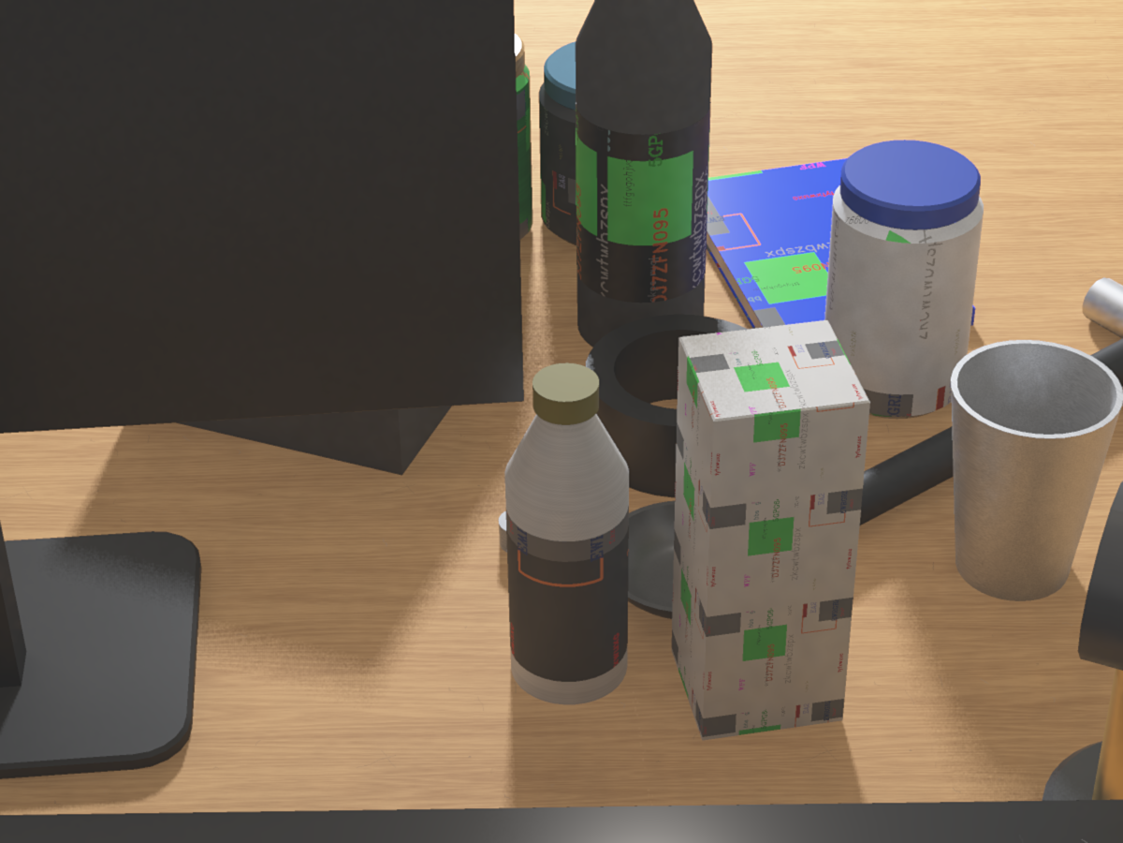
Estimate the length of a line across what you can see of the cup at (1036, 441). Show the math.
Actual size ≈ 13.1 cm
Edges: (1036, 341), (1036, 598)
Size in the image = 598 - 341 = 257 px
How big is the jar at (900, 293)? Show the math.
Actual size ≈ 15.5 cm
Edges: (890, 418), (913, 141)
Size in the image = sqrt((913 - 890)^2 + (418 - 141)^2) = 278 px
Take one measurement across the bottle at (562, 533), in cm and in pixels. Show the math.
Actual size ≈ 5.7 cm
Edges: (506, 533), (628, 533)
Size in the image = 628 - 506 = 122 px
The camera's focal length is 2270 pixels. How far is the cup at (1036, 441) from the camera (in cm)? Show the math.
Distance from the camera = focal length * actual size / size in the image = 2270 * 13.1 / 257 = 115.7 cm
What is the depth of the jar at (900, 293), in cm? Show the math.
Distance from the camera = focal length * actual size / size in the image = 2270 * 15.5 / 278 = 126.6 cm
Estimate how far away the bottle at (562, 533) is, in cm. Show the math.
Distance from the camera = focal length * actual size / size in the image = 2270 * 5.7 / 122 = 106.1 cm
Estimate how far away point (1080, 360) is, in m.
1.135
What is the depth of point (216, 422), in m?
1.274
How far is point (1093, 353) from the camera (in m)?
1.292
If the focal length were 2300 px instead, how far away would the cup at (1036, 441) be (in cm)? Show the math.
Distance from the camera = focal length * actual size / size in the image = 2300 * 13.1 / 257 = 117.2 cm
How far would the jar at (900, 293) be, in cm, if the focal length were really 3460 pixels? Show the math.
Distance from the camera = focal length * actual size / size in the image = 3460 * 15.5 / 278 = 192.9 cm
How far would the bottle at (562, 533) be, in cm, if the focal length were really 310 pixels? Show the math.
Distance from the camera = focal length * actual size / size in the image = 310 * 5.7 / 122 = 14.5 cm
